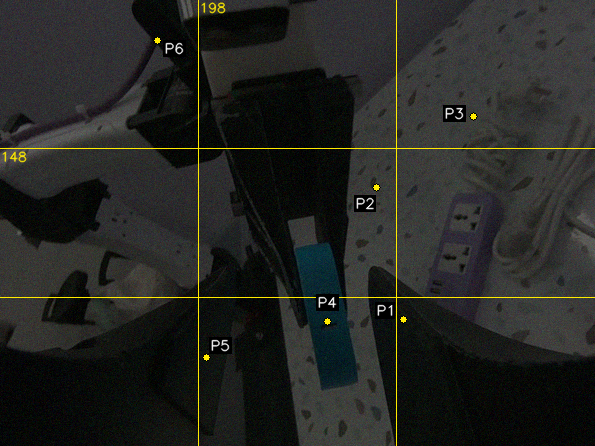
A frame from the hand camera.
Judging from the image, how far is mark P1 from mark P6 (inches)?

9.2 in.

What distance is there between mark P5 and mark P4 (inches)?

2.4 in.

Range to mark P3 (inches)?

19.9 in.

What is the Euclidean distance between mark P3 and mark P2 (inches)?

6.8 in.

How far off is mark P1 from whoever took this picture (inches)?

3.6 in.

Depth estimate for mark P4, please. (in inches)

5.9 in.

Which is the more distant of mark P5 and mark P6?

Mark P6.

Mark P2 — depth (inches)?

23.4 in.

